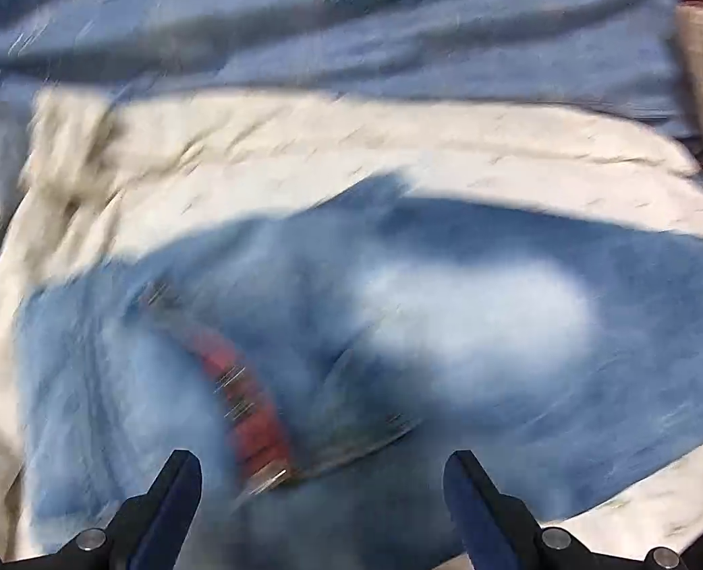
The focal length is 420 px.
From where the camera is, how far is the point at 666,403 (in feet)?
0.64

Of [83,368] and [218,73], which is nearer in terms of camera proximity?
[83,368]

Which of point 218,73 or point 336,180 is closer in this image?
point 336,180

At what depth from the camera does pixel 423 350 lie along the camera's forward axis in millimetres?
210

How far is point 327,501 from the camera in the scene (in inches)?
5.61

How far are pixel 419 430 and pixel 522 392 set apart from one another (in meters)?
0.07

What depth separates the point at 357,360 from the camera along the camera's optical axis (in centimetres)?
19.9

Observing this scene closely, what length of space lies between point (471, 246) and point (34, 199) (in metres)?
0.34

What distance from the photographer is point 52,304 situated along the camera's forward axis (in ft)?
0.60

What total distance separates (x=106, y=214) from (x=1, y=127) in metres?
0.21

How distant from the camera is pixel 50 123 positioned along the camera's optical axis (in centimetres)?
27.6

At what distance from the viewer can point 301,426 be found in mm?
160

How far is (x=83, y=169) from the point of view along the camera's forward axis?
0.29 metres

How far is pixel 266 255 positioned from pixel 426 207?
0.365 ft

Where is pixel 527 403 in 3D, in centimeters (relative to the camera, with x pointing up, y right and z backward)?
(-5.9, 9.4, -19.7)

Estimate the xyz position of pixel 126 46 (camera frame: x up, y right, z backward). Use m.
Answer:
(0.261, -0.223, -0.334)

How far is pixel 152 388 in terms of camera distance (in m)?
0.16

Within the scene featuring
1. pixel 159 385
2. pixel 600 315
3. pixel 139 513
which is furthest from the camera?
pixel 600 315

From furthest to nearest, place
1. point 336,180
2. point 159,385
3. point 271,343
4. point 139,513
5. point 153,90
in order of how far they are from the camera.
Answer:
point 153,90 → point 336,180 → point 271,343 → point 159,385 → point 139,513

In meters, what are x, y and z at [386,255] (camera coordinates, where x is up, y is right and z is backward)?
(0.017, 0.021, -0.244)

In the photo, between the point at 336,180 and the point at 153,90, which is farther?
the point at 153,90

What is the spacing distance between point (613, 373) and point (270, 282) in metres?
0.21

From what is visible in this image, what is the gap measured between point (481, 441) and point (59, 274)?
12.17 inches
